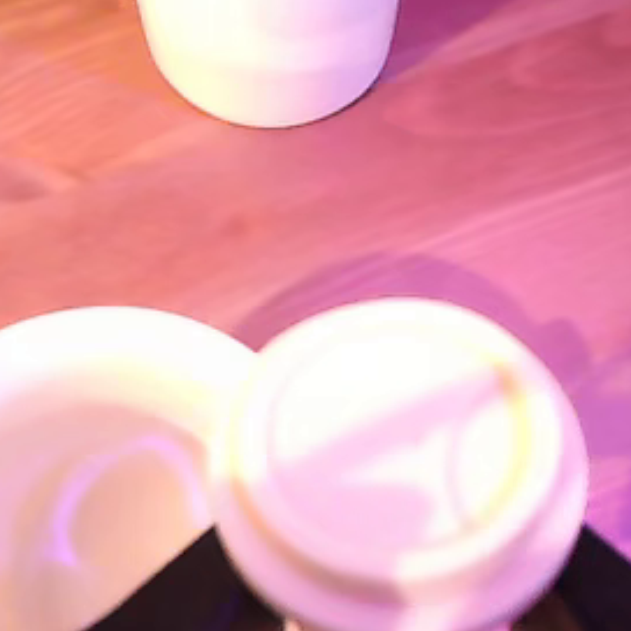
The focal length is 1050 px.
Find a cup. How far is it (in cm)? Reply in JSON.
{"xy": [400, 467], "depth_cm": 9.1}
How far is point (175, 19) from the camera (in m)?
0.25
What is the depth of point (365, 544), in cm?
8.7
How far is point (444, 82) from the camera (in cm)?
29.0
